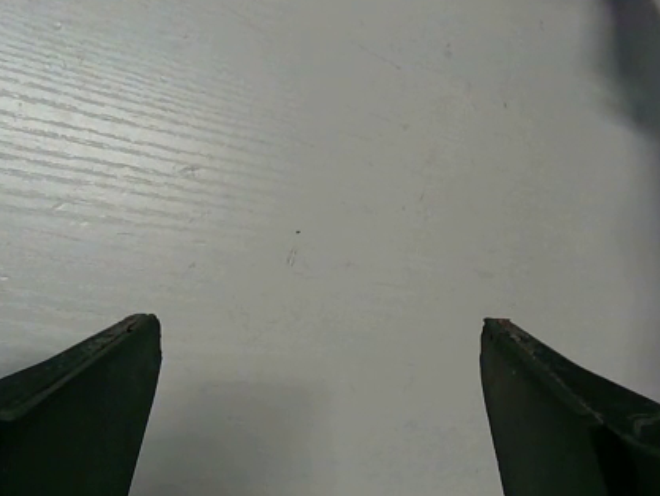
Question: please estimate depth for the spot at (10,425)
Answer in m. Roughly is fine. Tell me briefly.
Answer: The spot at (10,425) sits 0.08 meters from the camera.

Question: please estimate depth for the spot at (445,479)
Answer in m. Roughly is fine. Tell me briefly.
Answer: The spot at (445,479) sits 0.27 meters from the camera.

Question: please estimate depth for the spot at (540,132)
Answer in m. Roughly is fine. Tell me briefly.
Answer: The spot at (540,132) sits 0.31 meters from the camera.

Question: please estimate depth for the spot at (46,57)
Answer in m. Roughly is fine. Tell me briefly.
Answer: The spot at (46,57) sits 0.19 meters from the camera.

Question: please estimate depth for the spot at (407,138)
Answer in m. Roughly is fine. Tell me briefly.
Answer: The spot at (407,138) sits 0.27 meters from the camera.

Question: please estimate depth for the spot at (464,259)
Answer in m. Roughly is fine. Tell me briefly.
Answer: The spot at (464,259) sits 0.28 meters from the camera.

